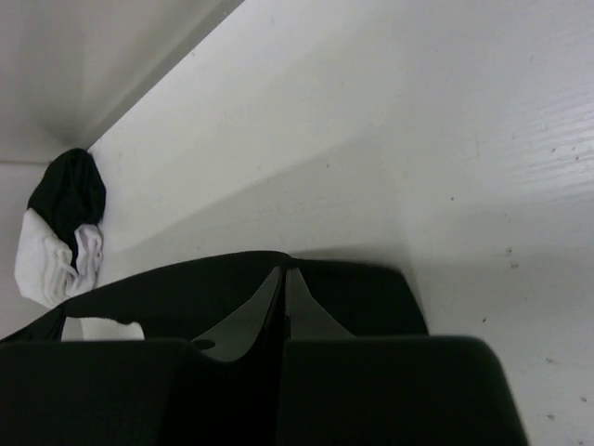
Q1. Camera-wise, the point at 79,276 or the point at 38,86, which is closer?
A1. The point at 38,86 is nearer the lens.

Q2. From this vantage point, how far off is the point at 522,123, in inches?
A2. I'd estimate 7.2 inches.

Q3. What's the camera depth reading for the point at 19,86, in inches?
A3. Estimated at 17.9 inches.

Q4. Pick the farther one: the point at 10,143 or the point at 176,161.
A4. Farther: the point at 10,143

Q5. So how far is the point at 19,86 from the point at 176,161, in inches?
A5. Somewhere around 9.5 inches.

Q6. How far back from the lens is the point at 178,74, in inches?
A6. 15.6 inches, roughly.

